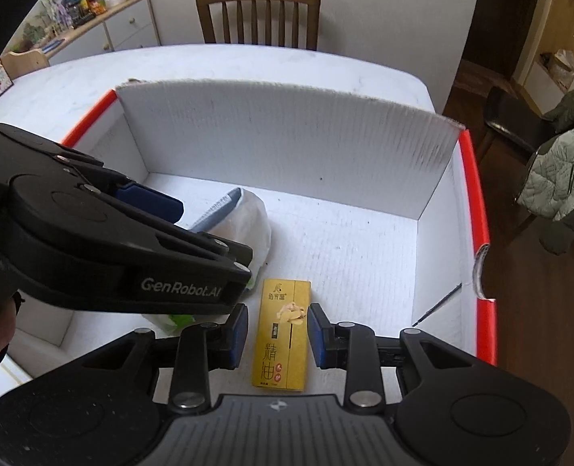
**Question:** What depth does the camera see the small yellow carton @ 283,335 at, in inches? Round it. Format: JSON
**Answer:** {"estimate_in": 7}

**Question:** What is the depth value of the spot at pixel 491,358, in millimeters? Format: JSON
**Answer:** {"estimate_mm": 94}

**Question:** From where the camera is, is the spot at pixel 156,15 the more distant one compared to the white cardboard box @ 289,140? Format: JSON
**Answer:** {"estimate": true}

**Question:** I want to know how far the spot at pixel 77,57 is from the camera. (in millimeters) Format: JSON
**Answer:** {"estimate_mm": 684}

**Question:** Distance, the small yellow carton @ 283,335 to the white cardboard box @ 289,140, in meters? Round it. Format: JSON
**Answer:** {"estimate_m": 0.14}

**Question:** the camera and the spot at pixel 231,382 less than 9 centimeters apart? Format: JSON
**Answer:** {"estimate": false}

